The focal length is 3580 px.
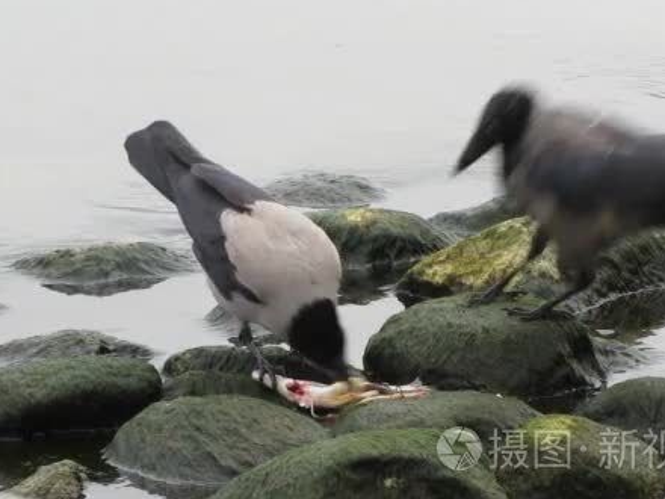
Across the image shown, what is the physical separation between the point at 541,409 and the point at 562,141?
1383 mm

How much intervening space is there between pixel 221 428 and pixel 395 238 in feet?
25.6

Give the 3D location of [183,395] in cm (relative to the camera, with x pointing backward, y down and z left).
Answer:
(-1739, 71, 72)

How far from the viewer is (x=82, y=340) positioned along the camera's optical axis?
19.3 m

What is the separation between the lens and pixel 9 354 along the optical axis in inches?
770

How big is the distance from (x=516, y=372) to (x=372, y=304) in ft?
13.5

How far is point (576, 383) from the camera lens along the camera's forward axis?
18195mm

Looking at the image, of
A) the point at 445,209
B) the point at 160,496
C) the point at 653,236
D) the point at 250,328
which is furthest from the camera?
the point at 445,209

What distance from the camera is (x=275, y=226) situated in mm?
17436

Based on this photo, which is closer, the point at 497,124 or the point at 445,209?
the point at 497,124

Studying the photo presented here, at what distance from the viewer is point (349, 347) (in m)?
20.0

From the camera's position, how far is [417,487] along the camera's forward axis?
14150mm

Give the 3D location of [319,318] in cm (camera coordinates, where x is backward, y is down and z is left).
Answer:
(-1728, 33, 6)

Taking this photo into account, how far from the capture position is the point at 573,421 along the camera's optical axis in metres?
15.4

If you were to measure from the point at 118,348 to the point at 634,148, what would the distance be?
3719 mm

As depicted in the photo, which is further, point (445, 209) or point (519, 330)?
point (445, 209)

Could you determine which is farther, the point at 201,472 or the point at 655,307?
the point at 655,307

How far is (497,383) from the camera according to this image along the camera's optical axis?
17817 millimetres

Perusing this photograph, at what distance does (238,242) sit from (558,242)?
1.69 m

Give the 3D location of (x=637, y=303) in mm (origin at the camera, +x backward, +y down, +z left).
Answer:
(-21652, 325, -1842)

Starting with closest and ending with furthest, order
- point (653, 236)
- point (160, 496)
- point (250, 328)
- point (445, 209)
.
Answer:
point (160, 496), point (250, 328), point (653, 236), point (445, 209)

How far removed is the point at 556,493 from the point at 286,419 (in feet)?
5.32

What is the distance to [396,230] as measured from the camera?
23.6 meters
